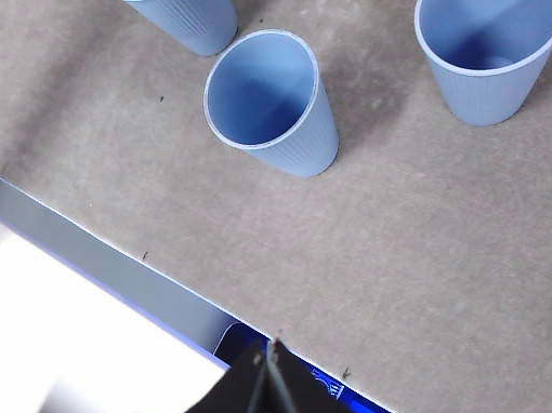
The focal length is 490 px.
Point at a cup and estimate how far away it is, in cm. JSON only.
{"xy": [266, 107], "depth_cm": 39.2}
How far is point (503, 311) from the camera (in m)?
0.349
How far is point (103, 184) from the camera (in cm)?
50.0
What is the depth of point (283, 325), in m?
0.408
